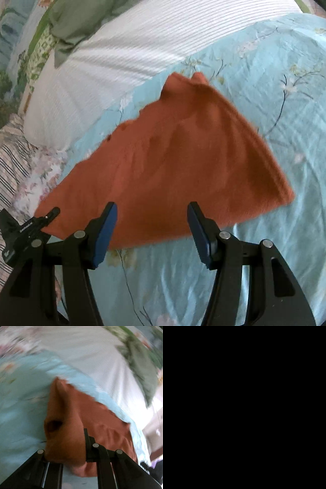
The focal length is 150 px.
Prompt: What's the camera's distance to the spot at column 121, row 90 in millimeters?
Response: 486 millimetres

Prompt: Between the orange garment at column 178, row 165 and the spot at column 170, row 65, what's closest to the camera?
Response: the orange garment at column 178, row 165

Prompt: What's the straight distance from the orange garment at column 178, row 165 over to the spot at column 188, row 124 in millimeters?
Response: 69 millimetres

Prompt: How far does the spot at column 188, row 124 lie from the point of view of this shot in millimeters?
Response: 223 millimetres

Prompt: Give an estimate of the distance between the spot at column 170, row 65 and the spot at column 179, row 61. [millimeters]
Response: 30 millimetres

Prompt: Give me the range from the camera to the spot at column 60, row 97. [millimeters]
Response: 471 millimetres

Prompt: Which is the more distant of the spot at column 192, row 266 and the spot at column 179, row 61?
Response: the spot at column 179, row 61

